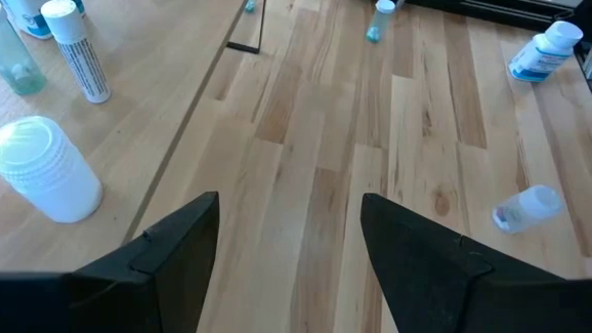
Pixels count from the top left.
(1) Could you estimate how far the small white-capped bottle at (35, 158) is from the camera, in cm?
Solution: The z-distance from the camera to the small white-capped bottle at (35, 158) is 14.8 cm.
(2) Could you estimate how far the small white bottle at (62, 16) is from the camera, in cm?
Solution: The z-distance from the camera to the small white bottle at (62, 16) is 18.1 cm.
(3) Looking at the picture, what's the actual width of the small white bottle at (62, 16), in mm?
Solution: The physical width of the small white bottle at (62, 16) comes out to 17 mm.
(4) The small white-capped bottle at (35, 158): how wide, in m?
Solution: The real width of the small white-capped bottle at (35, 158) is roughly 0.033 m.
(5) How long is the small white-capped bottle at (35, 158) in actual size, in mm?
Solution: The longest measurement of the small white-capped bottle at (35, 158) is around 64 mm.
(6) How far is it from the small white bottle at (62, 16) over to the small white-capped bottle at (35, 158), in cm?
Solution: Going straight from the small white bottle at (62, 16) to the small white-capped bottle at (35, 158) covers 8.4 cm.
